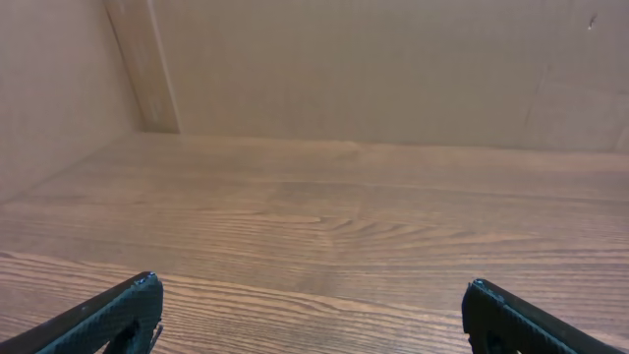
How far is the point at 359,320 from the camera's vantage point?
28.0cm

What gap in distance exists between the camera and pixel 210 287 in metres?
0.316

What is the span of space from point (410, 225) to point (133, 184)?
42.3 centimetres

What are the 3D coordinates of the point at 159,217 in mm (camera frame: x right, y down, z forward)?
(-207, 52, 423)

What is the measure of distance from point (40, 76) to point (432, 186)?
639mm

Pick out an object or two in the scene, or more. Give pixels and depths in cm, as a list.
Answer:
- plain brown wall [343,68]: 56.1 cm

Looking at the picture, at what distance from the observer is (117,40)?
24.70 inches

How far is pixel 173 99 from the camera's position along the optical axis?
0.652 meters

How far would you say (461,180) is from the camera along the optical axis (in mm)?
484

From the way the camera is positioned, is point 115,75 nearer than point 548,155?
No

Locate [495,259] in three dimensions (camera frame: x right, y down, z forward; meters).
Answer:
(0.193, 0.086, 0.338)

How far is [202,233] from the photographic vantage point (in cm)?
39.1

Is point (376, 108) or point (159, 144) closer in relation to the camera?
point (376, 108)

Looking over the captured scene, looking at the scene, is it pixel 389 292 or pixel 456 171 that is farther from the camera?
pixel 456 171

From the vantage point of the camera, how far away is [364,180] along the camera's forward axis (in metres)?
0.493

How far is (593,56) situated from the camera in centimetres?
48.7

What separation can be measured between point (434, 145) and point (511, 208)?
21.1 cm

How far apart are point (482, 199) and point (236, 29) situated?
48.5 cm
